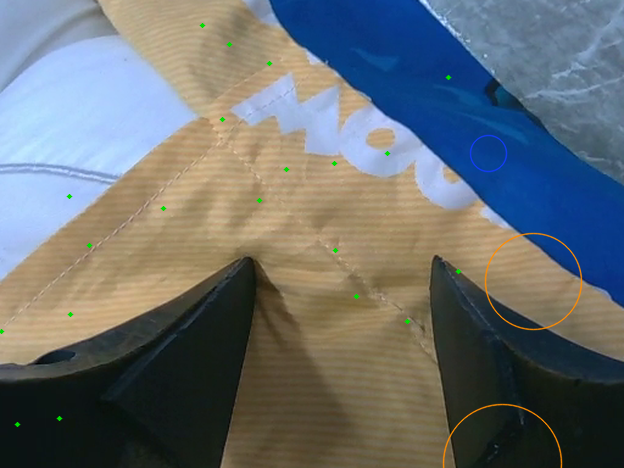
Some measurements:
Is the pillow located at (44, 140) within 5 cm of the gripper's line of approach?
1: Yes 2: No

2

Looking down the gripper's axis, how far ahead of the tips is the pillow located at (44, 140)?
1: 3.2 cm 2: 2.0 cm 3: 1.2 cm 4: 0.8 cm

1

